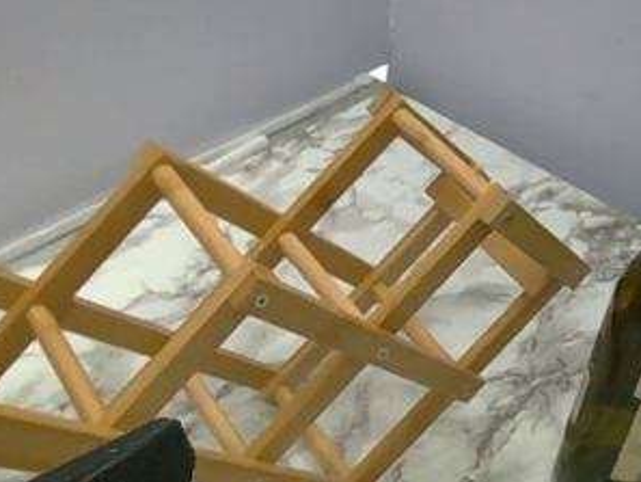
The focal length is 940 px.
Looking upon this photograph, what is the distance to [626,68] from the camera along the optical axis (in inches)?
35.43

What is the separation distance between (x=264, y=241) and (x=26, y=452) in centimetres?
20.9

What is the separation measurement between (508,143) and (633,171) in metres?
0.158

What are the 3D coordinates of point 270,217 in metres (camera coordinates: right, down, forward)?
(-0.028, -0.014, 0.599)

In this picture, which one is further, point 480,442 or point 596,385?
point 480,442

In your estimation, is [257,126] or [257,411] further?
[257,126]

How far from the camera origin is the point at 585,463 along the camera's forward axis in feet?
1.966

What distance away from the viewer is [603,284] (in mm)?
828

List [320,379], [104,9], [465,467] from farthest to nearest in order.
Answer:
[104,9] > [465,467] > [320,379]

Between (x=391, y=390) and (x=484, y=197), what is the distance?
246 millimetres

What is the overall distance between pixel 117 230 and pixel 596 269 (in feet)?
1.577

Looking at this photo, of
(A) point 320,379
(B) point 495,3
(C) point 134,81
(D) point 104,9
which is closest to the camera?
(A) point 320,379

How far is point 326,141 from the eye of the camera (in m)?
0.984

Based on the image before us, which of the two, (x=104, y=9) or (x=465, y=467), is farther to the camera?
(x=104, y=9)

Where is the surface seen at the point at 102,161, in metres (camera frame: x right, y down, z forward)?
(-0.183, -0.067, 0.870)

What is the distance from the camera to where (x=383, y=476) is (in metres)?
0.654

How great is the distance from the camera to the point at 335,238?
33.85 inches

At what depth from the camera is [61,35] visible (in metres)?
0.780

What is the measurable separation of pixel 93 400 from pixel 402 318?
0.559 ft

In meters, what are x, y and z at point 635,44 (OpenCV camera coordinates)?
(0.304, -0.191, 0.883)

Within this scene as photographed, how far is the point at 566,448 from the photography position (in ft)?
2.030

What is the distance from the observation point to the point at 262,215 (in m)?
0.595

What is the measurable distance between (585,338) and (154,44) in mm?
446
